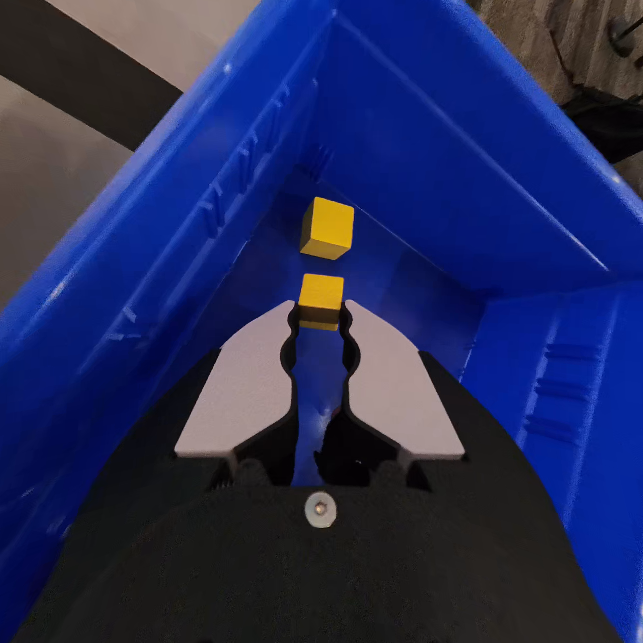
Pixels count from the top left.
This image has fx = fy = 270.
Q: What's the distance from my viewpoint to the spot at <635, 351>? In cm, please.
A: 13.4 cm
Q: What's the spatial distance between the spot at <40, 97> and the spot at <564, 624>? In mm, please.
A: 253 mm
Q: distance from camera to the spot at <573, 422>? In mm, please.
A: 140 mm
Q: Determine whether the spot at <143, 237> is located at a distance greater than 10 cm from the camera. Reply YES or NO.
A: NO
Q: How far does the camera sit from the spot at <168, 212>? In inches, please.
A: 2.8 in
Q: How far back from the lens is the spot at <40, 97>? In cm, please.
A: 13.5 cm
